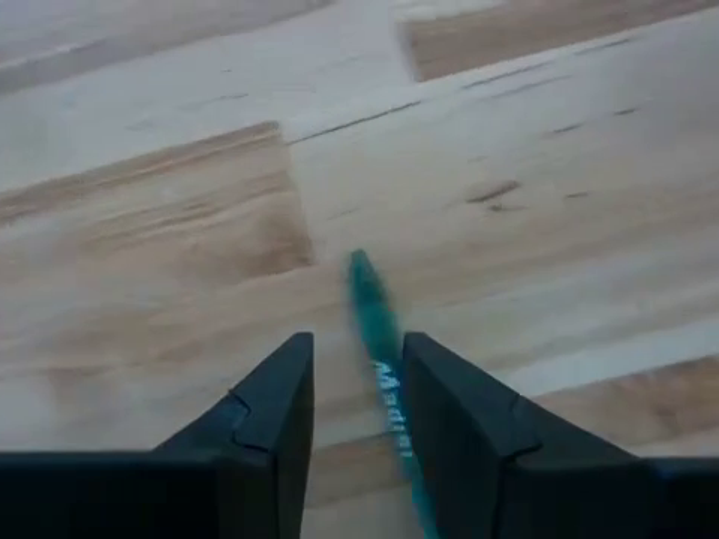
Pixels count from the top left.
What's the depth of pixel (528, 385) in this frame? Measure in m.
0.117 m, roughly.
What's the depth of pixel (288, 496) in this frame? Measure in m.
0.066 m, roughly.
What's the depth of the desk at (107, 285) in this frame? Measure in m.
0.125 m, roughly.
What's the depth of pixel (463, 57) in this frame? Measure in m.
0.137 m, roughly.
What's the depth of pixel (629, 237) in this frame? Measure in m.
0.124 m, roughly.
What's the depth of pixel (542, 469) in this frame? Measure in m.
0.055 m, roughly.
